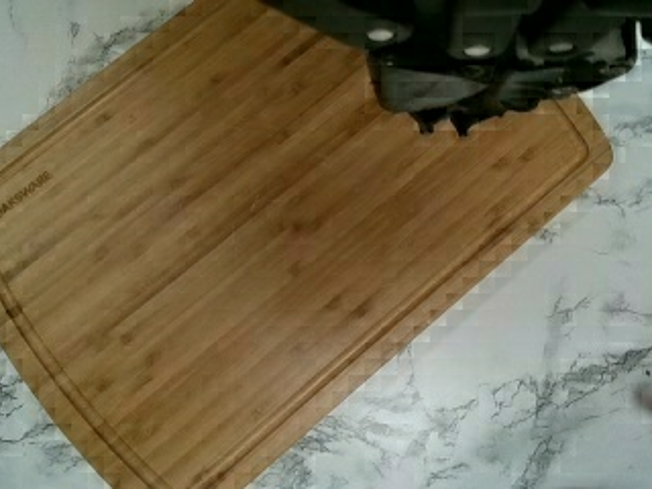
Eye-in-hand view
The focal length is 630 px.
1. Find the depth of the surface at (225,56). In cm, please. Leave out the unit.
46.4
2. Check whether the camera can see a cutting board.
yes
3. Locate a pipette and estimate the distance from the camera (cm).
not visible
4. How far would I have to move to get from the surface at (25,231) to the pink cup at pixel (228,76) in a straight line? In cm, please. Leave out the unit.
not found
